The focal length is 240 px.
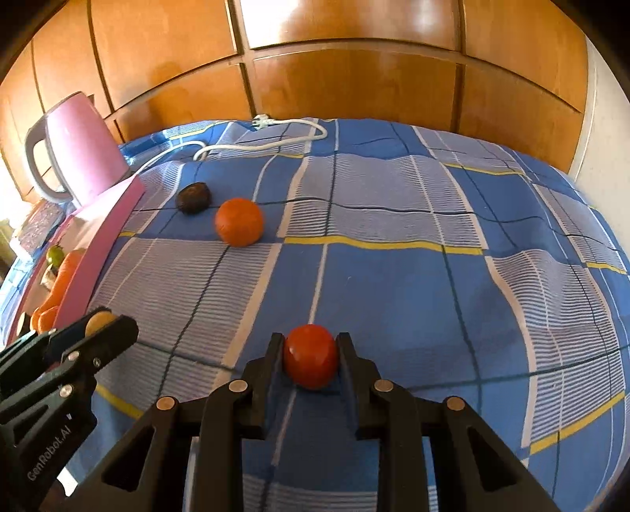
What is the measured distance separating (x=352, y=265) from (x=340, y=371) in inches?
3.20

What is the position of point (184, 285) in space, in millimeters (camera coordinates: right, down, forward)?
(-94, 7, 165)

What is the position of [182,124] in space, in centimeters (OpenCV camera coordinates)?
(-27.5, -32.5, 39.2)

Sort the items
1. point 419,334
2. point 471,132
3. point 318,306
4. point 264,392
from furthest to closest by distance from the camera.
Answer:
point 471,132 → point 318,306 → point 419,334 → point 264,392

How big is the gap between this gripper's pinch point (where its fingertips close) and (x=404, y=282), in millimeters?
71

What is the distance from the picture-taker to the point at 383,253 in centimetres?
16.6

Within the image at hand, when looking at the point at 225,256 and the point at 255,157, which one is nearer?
the point at 225,256

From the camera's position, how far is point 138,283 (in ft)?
0.560

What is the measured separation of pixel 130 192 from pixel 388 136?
367mm

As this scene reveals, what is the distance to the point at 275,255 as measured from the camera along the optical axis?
176 mm

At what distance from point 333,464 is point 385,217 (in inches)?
7.04

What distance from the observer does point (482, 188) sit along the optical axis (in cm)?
21.2

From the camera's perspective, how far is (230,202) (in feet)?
0.569

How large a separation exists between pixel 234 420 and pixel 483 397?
11.3cm

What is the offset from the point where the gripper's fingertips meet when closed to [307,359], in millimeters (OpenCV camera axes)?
(-2, -1, -30)

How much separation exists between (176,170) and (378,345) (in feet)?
1.064

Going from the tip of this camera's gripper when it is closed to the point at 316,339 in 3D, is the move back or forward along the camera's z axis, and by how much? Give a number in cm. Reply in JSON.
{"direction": "back", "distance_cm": 2.5}

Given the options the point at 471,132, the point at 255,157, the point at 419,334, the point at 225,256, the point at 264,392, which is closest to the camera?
the point at 264,392

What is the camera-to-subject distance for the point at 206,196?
223 mm

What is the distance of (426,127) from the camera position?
0.351 meters

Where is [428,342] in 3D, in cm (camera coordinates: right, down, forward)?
(6.5, 3.7, 11.9)

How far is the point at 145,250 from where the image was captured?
0.199 metres

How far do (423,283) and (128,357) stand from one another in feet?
0.678

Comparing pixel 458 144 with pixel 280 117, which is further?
pixel 280 117

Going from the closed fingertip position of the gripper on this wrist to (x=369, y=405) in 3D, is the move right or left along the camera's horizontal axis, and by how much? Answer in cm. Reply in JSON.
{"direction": "right", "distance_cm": 1.8}

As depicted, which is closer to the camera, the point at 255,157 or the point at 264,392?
the point at 264,392

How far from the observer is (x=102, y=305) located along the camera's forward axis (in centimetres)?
15.7
